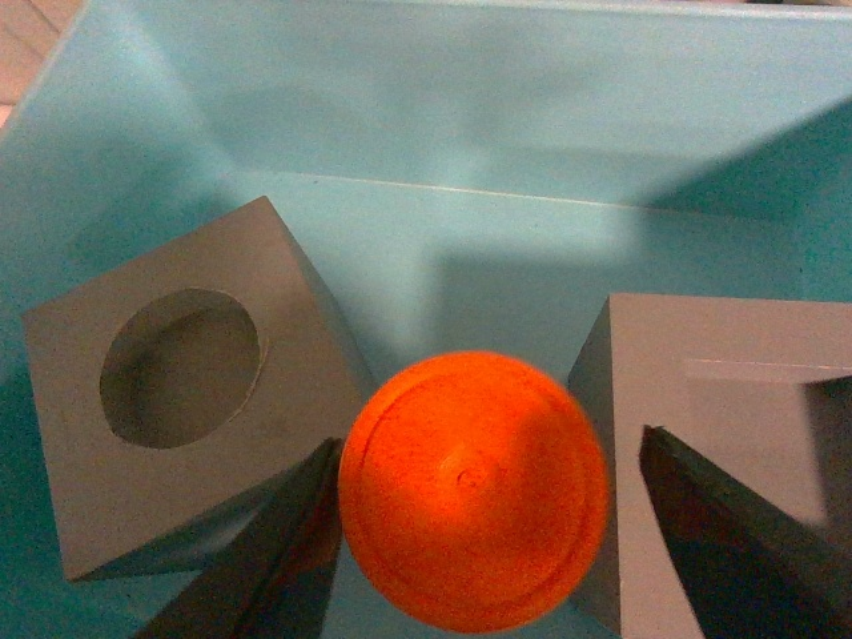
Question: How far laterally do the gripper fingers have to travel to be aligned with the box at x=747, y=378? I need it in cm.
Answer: right: 8.0

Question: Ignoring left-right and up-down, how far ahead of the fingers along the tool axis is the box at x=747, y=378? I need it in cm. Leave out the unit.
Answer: 4.3

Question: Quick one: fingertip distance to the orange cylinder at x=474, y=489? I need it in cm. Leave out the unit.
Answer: 1.1

